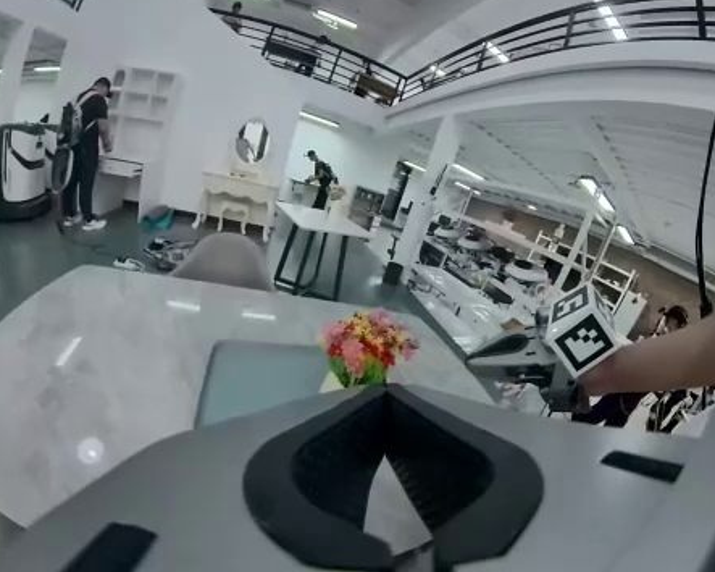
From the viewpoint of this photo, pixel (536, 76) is 4.7 feet away.
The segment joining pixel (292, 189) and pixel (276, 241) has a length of 8.9 feet.
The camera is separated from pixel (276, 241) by 11.1 feet.
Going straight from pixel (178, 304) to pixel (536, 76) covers 9.8 feet.
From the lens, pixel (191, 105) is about 8.0 feet away.
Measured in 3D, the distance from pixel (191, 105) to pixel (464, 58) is 13.2 feet.
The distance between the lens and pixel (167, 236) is 8.1 feet.
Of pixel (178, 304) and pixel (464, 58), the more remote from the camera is pixel (464, 58).
